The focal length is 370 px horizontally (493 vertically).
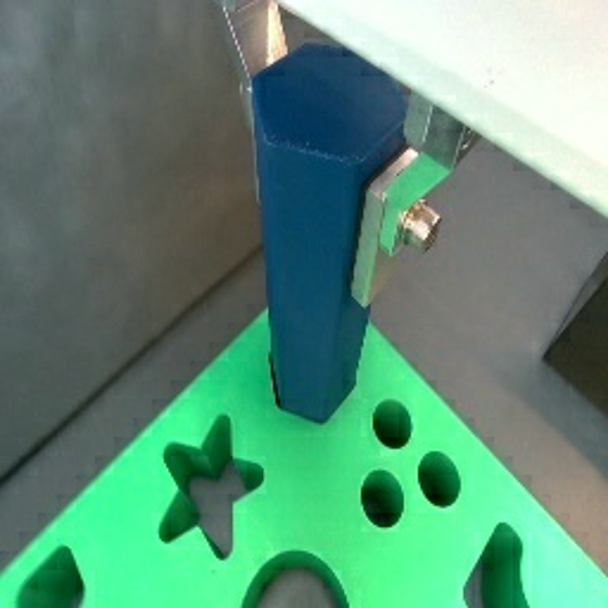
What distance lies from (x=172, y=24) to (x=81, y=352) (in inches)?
7.65

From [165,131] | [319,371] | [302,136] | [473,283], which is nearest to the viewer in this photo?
[302,136]

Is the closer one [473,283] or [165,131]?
[165,131]

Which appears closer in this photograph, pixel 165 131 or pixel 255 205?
pixel 165 131

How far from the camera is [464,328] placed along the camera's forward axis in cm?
29.3

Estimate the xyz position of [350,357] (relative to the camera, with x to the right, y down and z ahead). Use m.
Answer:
(0.027, 0.019, 0.187)

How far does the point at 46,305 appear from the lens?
0.823 ft

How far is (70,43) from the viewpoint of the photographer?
0.248 metres

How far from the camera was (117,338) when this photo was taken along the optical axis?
0.275m

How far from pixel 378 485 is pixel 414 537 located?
3.0 centimetres

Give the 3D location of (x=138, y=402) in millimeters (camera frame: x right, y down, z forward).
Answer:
(-116, 53, 273)

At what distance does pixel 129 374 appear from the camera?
0.283 metres

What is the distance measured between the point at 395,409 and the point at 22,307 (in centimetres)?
24.6

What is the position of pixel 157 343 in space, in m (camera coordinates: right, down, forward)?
(-0.110, 0.022, 0.294)

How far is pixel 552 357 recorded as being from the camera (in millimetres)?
273

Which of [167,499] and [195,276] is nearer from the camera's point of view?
[167,499]

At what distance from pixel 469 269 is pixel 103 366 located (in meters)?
0.300

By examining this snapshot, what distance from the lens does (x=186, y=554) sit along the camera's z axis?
7.21 inches

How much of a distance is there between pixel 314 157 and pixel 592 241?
13.23 inches

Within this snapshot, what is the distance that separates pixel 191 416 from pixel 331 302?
4.23 inches

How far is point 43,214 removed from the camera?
247mm

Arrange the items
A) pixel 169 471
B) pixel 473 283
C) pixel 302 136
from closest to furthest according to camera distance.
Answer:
pixel 302 136 → pixel 169 471 → pixel 473 283

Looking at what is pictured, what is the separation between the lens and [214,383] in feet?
0.731
